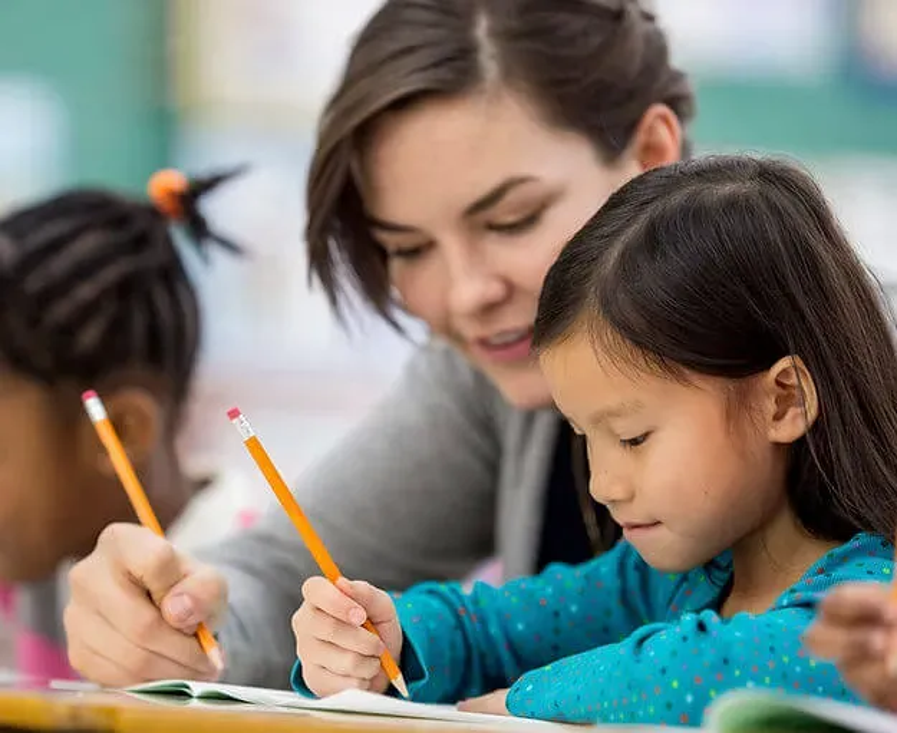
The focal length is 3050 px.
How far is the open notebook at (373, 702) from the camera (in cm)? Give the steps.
Opposite edges: (127, 688), (564, 726)
Real span ≈ 21.2 cm
Apparent span = sqrt((564 - 127)^2 + (726 - 688)^2) = 439 px
Depth = focal length * real span / apparent span = 3050 * 21.2 / 439 = 147.3 cm
